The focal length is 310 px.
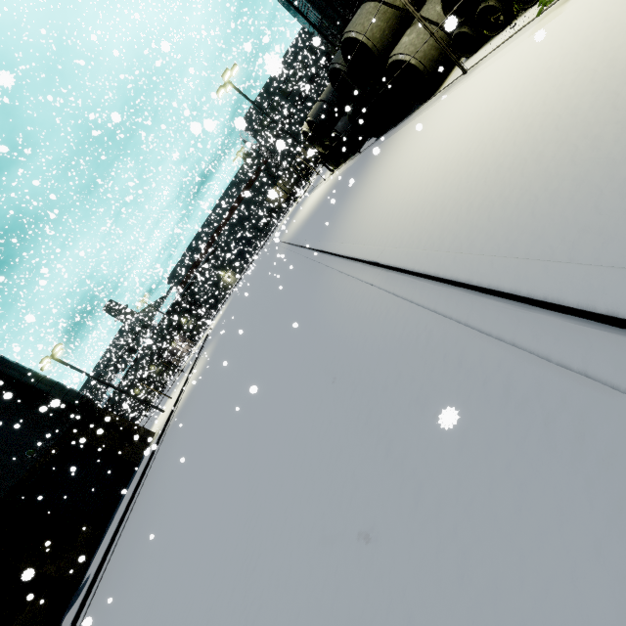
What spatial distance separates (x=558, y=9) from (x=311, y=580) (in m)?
10.4

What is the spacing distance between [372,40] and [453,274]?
36.9 ft

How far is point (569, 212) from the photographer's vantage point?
9.40 ft

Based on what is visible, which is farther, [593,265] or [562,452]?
[593,265]

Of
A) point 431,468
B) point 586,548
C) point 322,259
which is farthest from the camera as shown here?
point 322,259

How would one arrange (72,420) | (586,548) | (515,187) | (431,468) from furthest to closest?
(72,420) → (515,187) → (431,468) → (586,548)

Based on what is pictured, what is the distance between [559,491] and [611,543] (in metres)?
0.33

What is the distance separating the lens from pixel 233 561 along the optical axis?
15.8 feet

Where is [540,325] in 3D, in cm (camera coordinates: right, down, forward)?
(196, 11, 269)

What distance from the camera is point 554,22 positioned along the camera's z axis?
220 inches

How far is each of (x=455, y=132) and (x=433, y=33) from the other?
14.4 ft

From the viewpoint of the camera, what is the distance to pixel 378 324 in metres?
5.25

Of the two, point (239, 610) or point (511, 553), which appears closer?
point (511, 553)

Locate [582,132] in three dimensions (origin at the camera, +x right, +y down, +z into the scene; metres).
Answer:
(2.87, -1.92, 3.34)

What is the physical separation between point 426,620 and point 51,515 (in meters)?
20.7

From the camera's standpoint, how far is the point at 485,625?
6.38ft

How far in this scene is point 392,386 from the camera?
3988mm

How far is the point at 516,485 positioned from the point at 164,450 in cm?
1860

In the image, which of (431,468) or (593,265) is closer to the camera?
(593,265)

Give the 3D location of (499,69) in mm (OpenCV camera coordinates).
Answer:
(3888, -5072, 6531)

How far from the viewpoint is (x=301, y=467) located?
15.5 ft

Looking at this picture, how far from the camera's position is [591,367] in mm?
2195

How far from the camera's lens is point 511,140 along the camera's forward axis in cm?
450
